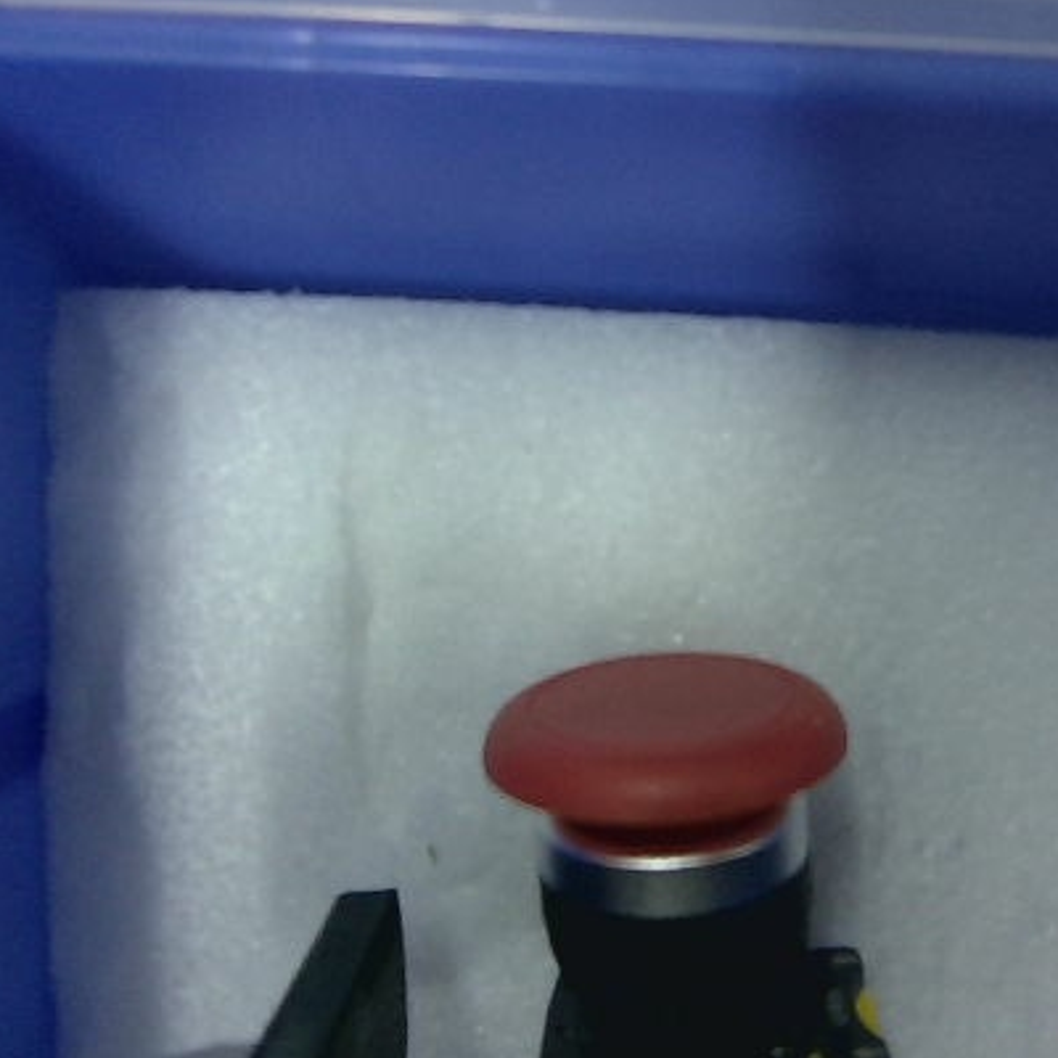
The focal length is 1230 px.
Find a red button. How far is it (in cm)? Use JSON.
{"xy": [667, 752], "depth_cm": 12.0}
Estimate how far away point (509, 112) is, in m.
0.120
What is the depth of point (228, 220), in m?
0.143
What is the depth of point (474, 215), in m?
0.138
